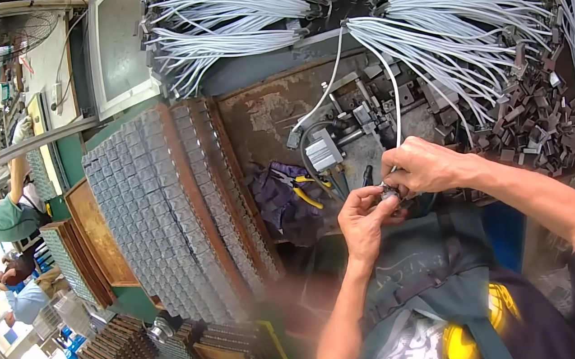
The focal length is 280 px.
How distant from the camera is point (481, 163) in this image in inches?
11.59

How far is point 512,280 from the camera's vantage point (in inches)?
9.86

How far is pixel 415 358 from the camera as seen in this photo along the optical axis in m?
0.238

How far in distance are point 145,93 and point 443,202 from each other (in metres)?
0.834

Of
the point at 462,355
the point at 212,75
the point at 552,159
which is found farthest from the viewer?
the point at 212,75

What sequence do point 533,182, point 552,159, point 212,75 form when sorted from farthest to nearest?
point 212,75, point 552,159, point 533,182

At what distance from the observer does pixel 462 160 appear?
0.308 meters

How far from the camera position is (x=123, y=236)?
1.968 ft

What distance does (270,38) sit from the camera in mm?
490

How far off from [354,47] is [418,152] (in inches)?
11.32

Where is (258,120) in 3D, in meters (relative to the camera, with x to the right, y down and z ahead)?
(-0.069, -0.136, 0.634)

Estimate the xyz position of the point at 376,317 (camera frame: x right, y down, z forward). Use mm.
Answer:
(123, 200, 348)

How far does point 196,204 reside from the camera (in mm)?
521

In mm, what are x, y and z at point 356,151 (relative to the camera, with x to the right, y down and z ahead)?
(132, -54, 520)

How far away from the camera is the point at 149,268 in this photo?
608 mm

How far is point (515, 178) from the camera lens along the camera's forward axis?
262 millimetres

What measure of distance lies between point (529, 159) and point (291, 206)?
1.856ft

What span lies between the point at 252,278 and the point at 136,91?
0.651 m

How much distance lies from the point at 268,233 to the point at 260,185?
146 mm

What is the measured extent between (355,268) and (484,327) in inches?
8.79

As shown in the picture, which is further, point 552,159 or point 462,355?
point 552,159

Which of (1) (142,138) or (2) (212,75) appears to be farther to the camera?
(2) (212,75)
